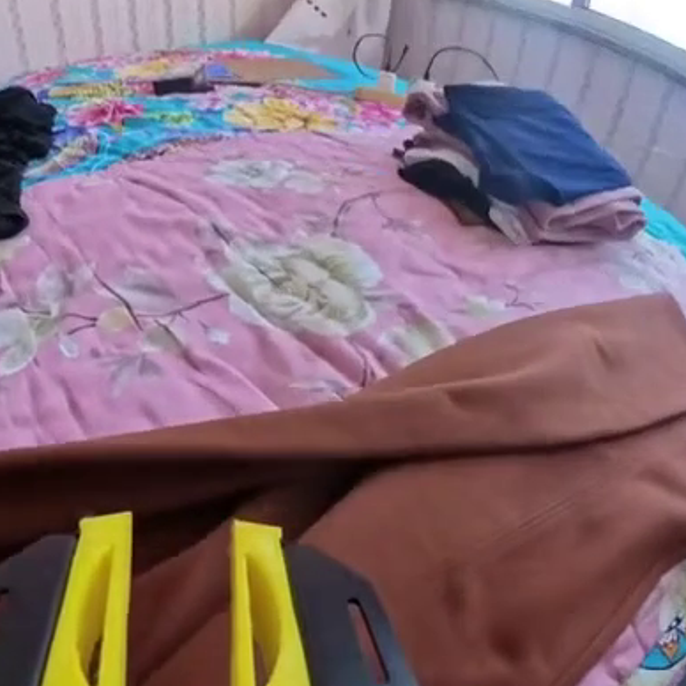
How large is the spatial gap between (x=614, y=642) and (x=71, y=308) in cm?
48.5

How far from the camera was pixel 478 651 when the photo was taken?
8.99 inches

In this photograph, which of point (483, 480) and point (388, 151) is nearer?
point (483, 480)

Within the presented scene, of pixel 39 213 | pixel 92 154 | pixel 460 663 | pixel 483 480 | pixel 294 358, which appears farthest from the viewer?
pixel 92 154

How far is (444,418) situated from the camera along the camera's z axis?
1.108ft

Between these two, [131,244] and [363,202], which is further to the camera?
[363,202]

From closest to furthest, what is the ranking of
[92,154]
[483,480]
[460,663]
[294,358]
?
[460,663] → [483,480] → [294,358] → [92,154]

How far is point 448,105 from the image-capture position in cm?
72.8

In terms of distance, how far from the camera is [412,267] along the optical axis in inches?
21.24

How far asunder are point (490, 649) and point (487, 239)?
512mm

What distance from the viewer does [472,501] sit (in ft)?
0.985

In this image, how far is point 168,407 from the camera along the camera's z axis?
33.1 cm

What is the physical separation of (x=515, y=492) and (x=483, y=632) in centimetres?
10.2

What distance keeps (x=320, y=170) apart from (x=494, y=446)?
500 mm

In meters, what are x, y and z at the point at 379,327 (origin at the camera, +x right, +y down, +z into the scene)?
(0.031, -0.013, 0.444)

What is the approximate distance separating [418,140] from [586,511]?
25.59 inches

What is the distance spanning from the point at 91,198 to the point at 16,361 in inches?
12.18

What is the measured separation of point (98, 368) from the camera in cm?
34.7

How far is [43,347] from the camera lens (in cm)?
35.4

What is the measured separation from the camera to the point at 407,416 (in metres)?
0.327

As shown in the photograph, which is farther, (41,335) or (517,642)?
(41,335)

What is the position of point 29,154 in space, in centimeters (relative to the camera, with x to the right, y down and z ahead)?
(-46.0, -34.0, 68.7)

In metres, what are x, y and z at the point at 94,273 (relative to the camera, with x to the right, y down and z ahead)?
(-0.230, -0.079, 0.446)
